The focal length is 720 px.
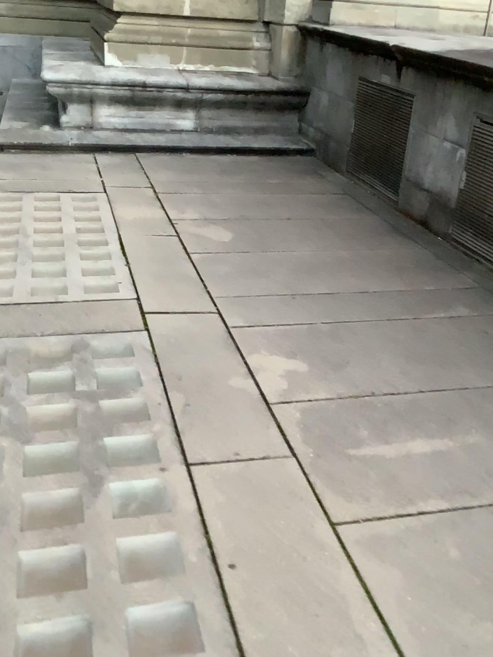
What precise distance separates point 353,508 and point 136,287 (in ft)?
6.63

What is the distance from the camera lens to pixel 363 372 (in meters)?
3.21

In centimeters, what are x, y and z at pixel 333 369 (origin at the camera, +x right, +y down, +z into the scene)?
(39, 18, 322)

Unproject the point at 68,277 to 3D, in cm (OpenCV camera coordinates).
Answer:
(-99, -28, 401)

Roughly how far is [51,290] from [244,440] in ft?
5.45

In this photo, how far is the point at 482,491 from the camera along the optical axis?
246 cm

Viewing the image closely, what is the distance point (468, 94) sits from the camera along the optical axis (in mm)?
4723

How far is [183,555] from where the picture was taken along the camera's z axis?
2.11 metres

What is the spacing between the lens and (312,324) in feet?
12.0

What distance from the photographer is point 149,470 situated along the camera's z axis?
2461 mm

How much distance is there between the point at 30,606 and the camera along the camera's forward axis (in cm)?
190

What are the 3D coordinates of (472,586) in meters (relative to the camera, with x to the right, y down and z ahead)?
(0.64, 0.73, 2.05)

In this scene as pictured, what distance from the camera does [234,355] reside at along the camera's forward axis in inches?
129

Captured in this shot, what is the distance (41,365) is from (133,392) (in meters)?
0.45

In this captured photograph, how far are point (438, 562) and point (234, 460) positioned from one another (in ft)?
2.53

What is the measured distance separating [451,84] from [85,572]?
4144mm

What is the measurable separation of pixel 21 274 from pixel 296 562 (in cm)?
257

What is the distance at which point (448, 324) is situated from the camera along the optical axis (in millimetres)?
3757
